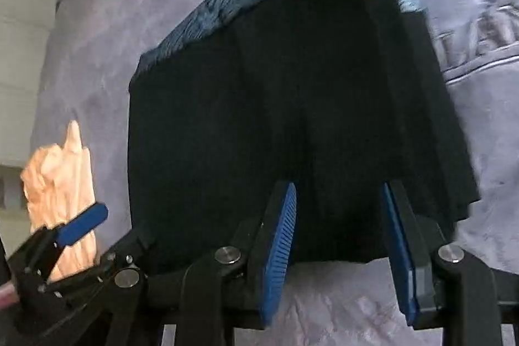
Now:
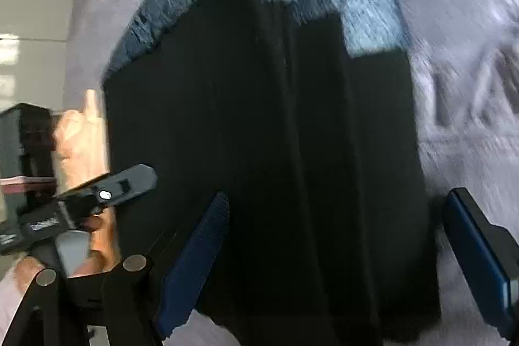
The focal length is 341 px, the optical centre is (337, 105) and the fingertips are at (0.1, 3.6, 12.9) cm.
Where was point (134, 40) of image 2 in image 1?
[193, 28]
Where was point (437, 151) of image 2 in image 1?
[453, 80]
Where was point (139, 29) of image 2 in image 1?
[203, 18]
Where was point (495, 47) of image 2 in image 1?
[477, 17]
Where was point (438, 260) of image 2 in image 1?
[471, 155]
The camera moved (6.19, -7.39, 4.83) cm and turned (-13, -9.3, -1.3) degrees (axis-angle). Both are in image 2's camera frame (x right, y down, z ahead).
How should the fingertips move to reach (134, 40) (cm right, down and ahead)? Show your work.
Match in image 1: (193, 28)
Lens distortion: too large to triangulate
Depth by eye ≈ 19.5 cm
Right of the camera ≈ -13.5 cm
Down from the camera ≈ -4.3 cm
Offset = (right, down, depth) - fingertips = (-13.5, -4.3, 19.5) - (0.1, 3.6, 12.9) = (-13.6, -7.9, 6.6) cm
If I closed now, would that point be between the fingertips? no
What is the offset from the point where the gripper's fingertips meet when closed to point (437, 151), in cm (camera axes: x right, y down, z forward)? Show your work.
Match in image 1: (453, 80)
Lens distortion: small
Corrected for the turn = (453, 80) rotated by (13, 9.3, 1.3) degrees = (528, -2)
Disparity in y = -2 - 151 = -153 px
Pixels from centre = -2 - 105 = -107 px
Depth = (focal length * move down - pixels from centre * move ahead) / disparity = (341 * (-7.39) - (-107) * 4.83) / (-153) = (-2519.99 - (-516.81)) / (-153) = -2003.18 / (-153) = 13.1 cm
Right of the camera ≈ 4.0 cm
Down from the camera ≈ 1.8 cm
Offset = (right, down, depth) - fingertips = (4.0, 1.8, 13.1) - (0.1, 3.6, 12.9) = (3.9, -1.8, 0.2) cm
If I closed now, would that point be between the fingertips? maybe
